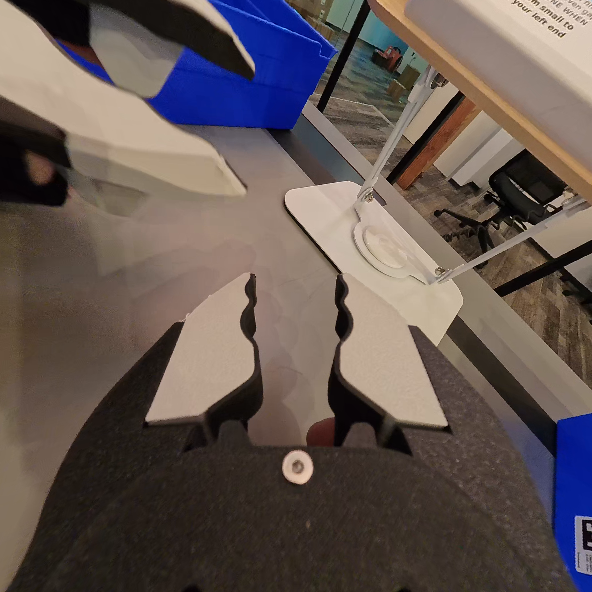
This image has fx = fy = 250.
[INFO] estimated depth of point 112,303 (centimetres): 14.8
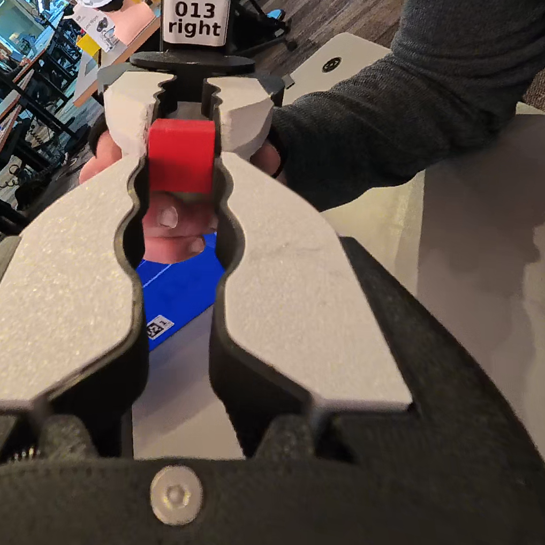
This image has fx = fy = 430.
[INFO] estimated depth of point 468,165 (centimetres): 47.9
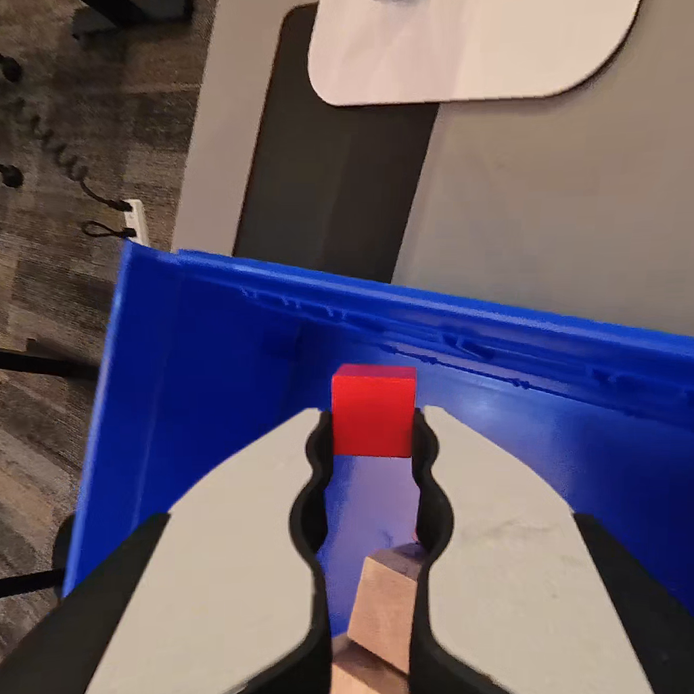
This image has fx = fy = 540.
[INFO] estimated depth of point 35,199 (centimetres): 213.6
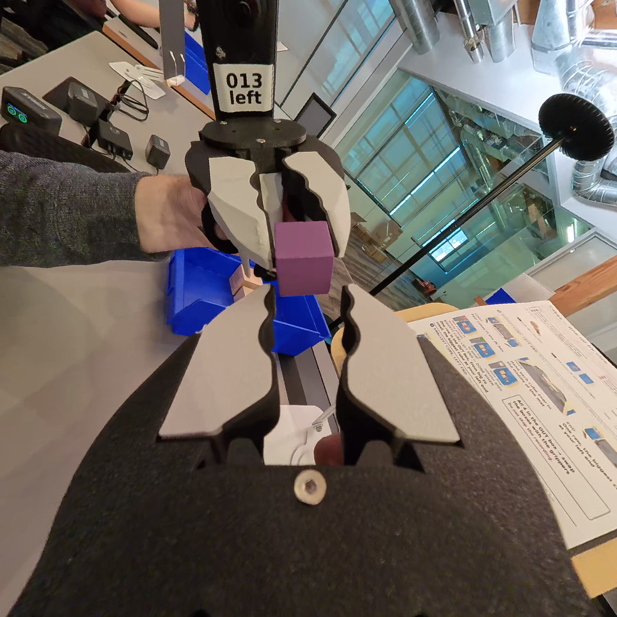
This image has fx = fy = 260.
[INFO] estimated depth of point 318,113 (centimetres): 156.8
